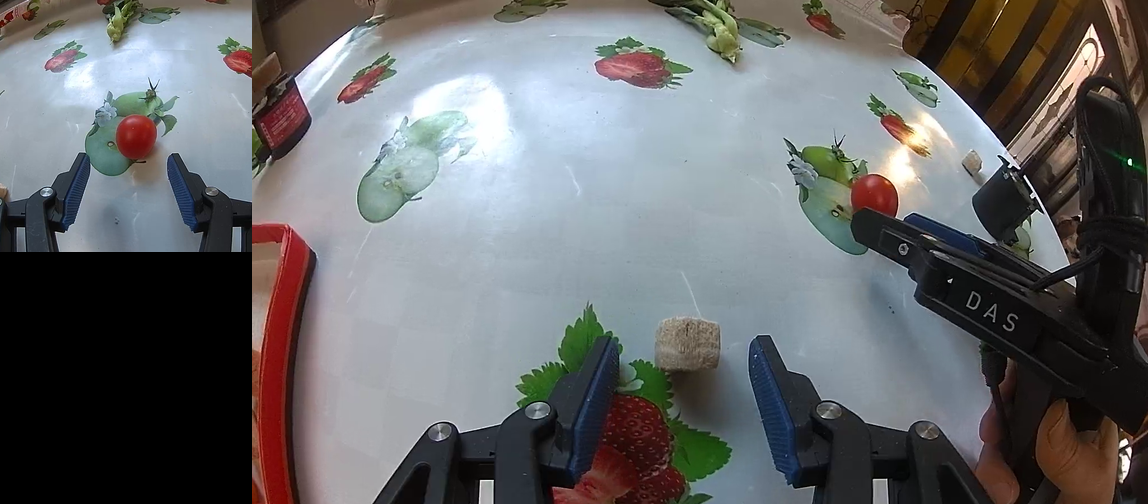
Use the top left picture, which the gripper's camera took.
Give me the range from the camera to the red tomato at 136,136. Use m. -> 0.129m
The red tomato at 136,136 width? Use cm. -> 3.0cm
